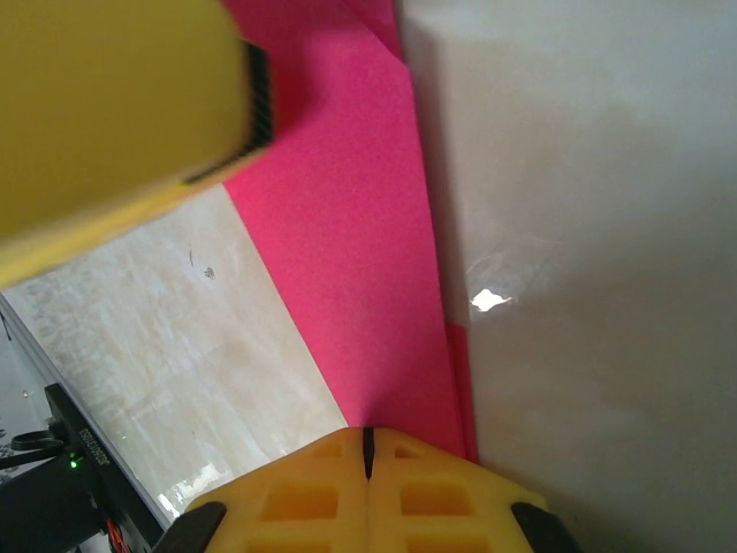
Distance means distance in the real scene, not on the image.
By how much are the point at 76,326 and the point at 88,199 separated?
0.274 metres

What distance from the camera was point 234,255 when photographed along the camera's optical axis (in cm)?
11.3

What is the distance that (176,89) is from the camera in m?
0.041

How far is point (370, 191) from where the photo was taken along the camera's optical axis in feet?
0.232

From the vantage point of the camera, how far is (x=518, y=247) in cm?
6.1

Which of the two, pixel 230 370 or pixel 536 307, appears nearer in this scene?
pixel 536 307

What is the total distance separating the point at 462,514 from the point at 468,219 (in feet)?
0.147

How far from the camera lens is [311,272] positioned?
0.088 m

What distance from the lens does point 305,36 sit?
6.9 centimetres

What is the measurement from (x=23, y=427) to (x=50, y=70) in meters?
0.690

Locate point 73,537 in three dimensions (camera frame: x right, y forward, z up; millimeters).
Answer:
(-198, 300, -171)

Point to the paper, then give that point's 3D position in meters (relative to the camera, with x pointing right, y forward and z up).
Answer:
(358, 255), at (-0.002, 0.077, 0.004)

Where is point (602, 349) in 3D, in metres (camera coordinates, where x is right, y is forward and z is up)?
(0.030, 0.057, -0.009)

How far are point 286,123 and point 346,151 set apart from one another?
0.014m

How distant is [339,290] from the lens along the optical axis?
3.30 inches

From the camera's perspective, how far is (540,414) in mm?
66

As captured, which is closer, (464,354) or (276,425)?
(464,354)

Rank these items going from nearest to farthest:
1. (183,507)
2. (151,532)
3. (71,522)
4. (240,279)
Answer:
(240,279) < (183,507) < (151,532) < (71,522)
